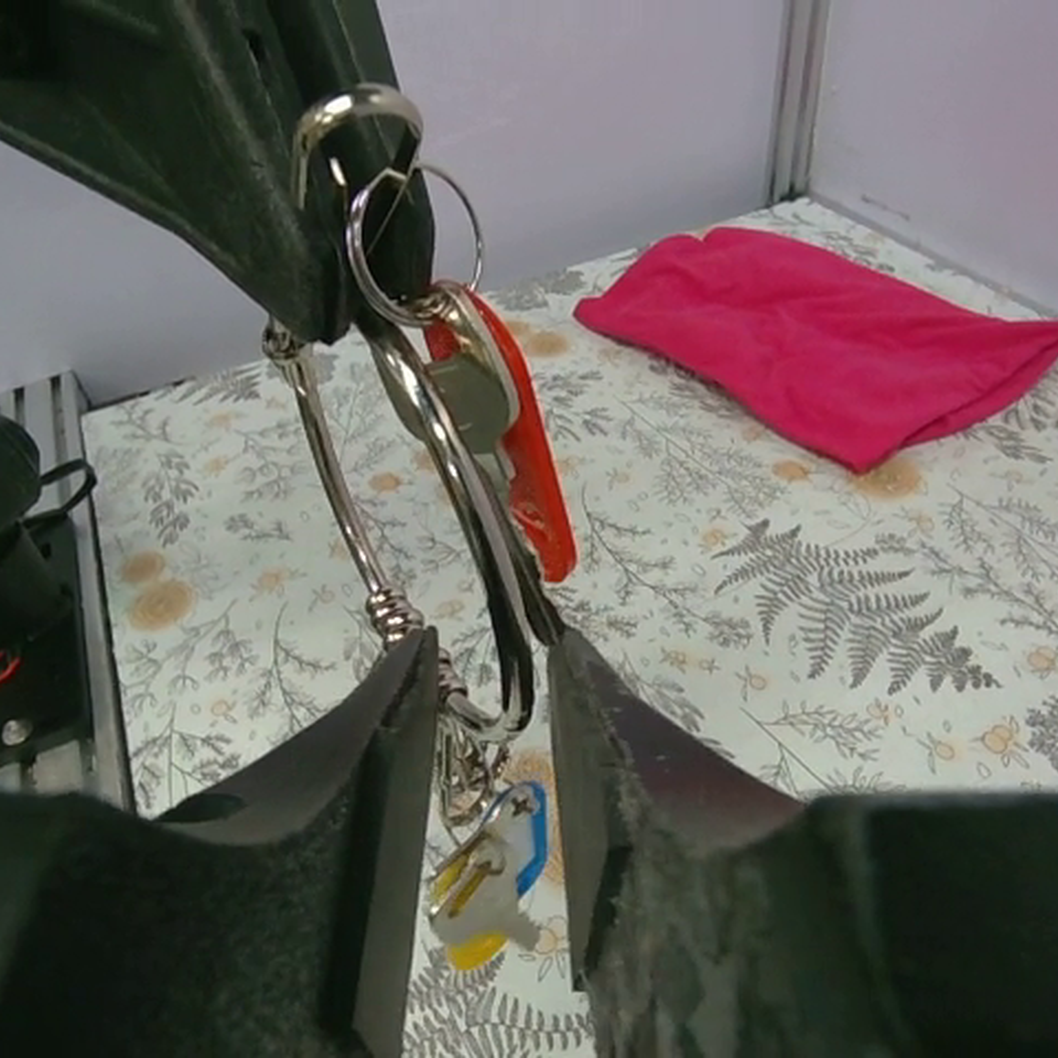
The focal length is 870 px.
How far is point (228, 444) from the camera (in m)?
0.632
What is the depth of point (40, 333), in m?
0.709
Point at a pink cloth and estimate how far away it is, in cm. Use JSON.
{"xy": [834, 331], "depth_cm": 63.8}
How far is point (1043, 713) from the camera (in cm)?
40.3
